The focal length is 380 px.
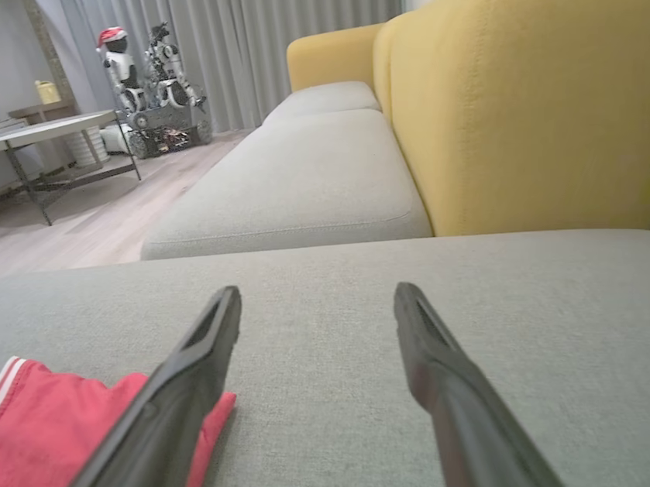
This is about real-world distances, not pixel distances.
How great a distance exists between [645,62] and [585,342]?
1.298ft

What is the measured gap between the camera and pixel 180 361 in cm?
7.8

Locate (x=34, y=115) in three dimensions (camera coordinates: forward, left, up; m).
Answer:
(2.598, 2.027, 0.894)

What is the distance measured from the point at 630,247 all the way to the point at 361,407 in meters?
0.37

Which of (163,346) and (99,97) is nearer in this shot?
(163,346)

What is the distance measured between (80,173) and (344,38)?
218.8 cm

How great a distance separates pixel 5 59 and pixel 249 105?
1945 mm

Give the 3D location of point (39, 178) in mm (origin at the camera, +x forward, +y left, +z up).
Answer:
(2655, 2047, 468)

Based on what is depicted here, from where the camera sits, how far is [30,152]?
8.640 ft

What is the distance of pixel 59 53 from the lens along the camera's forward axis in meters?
3.32

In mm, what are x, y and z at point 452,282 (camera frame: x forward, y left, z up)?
(386, -128, -39)

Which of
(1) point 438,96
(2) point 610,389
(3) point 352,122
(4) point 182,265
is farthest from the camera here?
(3) point 352,122

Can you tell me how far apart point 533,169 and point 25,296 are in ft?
2.36

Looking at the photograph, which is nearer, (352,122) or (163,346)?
(163,346)

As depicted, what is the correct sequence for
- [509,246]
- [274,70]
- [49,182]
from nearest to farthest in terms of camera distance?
[509,246] → [49,182] → [274,70]

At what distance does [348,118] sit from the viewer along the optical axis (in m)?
1.42

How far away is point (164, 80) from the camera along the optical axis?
330.3 cm

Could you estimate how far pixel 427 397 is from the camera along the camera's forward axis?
80 mm

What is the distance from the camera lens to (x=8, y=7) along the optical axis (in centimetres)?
286.9

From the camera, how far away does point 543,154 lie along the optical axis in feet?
1.73

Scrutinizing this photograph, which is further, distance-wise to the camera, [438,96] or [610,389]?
[438,96]

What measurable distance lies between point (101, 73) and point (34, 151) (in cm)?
145.8

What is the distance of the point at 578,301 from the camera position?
34.0 cm
